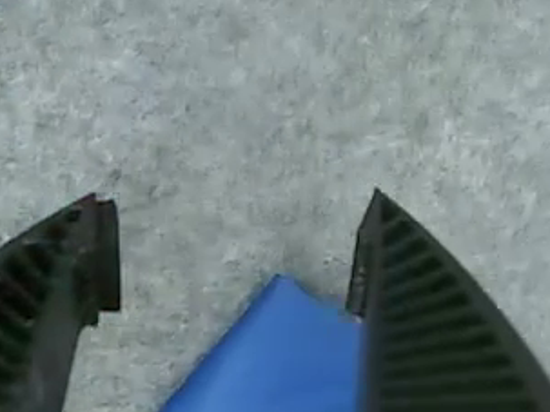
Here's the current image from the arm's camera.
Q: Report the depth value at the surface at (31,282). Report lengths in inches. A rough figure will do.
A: Approximately 4 inches.
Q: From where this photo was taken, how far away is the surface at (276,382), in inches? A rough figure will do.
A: Approximately 9 inches.
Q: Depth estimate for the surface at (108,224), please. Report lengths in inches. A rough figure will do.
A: Approximately 5 inches.
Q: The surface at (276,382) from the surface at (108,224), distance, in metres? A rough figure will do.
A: Approximately 0.12 metres.
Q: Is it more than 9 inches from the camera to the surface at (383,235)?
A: No.
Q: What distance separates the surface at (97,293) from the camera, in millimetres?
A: Approximately 128 millimetres.
